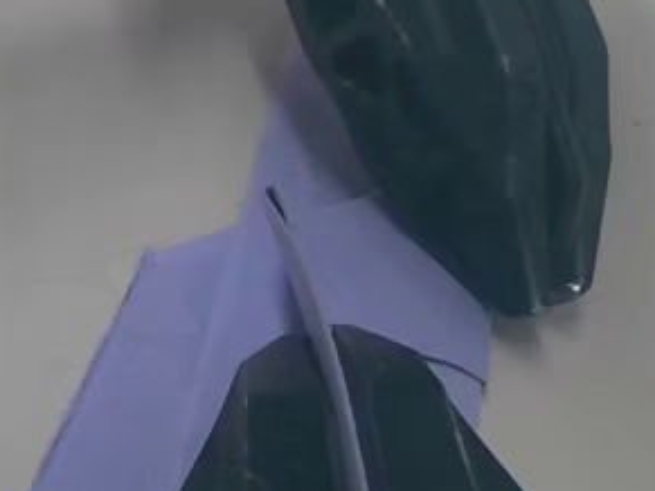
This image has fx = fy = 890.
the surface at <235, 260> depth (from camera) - 4.3 inches.
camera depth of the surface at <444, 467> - 2.8 inches.
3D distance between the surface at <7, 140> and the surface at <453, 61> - 2.5 inches.
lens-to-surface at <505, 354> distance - 4.4 inches.
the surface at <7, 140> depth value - 4.8 inches.
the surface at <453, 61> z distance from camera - 4.0 inches.
